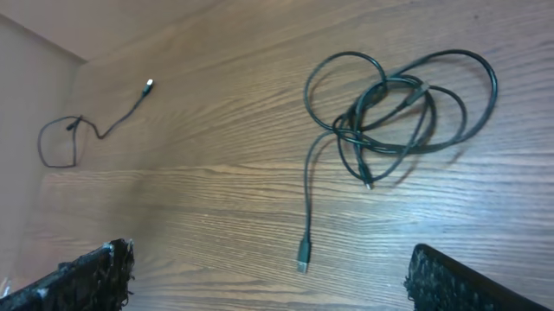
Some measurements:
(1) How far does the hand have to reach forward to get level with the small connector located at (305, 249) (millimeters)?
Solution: 201 mm
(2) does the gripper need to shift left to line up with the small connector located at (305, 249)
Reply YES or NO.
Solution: NO
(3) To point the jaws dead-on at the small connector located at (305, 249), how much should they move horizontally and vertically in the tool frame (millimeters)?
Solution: 37 mm to the right and 185 mm down
